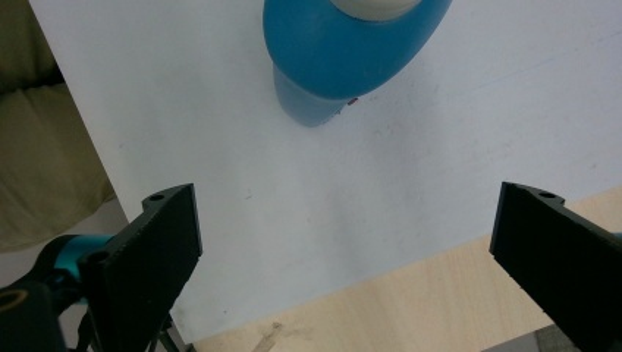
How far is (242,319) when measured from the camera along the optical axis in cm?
27.1

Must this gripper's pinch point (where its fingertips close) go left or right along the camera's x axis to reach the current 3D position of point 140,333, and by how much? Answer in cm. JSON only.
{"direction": "left", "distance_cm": 4.6}

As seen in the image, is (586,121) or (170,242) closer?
(170,242)

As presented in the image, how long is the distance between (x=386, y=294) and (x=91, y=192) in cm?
35.2

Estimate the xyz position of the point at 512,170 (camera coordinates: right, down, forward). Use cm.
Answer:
(17.1, -0.4, 26.8)

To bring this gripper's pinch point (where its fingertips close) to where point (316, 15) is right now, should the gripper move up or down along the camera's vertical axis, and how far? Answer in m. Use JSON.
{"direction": "up", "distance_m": 0.053}

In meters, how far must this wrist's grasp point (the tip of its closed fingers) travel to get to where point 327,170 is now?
0.149

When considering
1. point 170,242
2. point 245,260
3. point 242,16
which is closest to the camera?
point 170,242

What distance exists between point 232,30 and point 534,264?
0.243 m

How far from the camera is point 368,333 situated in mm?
284

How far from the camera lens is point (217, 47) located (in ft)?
0.808

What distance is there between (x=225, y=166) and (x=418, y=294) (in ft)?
0.672

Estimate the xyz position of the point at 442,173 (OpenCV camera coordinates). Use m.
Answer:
(0.110, -0.001, 0.266)

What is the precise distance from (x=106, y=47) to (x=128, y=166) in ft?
0.302

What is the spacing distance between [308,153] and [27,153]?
1.093 feet

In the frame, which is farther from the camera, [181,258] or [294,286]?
[294,286]

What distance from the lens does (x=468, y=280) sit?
291mm

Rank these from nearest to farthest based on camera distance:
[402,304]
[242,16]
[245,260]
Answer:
[242,16] → [245,260] → [402,304]

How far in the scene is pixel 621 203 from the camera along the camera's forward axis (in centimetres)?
27.6

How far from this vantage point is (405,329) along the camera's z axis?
287mm

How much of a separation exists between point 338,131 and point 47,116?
35.2 cm

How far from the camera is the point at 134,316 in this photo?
0.066 metres

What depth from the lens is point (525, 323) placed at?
0.961ft

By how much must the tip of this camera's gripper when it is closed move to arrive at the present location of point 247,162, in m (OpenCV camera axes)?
(-0.060, -0.017, 0.145)

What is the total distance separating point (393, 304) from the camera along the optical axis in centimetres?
28.5

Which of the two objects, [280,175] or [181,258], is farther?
[280,175]

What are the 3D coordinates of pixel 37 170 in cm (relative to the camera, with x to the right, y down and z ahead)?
(-30.8, -0.5, 35.6)
